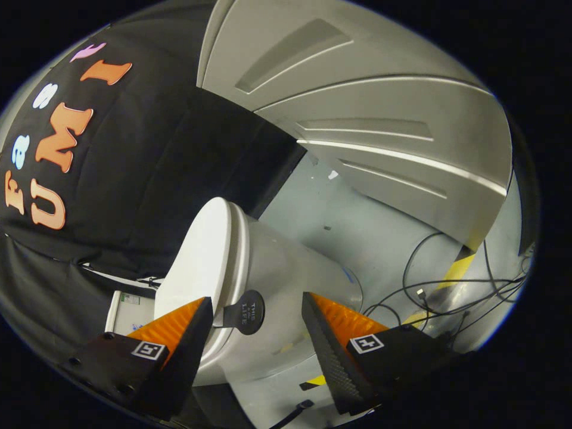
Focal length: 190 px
Which is nearer in depth, the white box at x=124, y=310 or the point at x=155, y=156?
The white box at x=124, y=310.
Which is nearer in depth, the point at x=173, y=90 or the point at x=145, y=320?
The point at x=145, y=320.
Which is nearer in depth, the point at x=125, y=300 or the point at x=124, y=114?
The point at x=125, y=300.
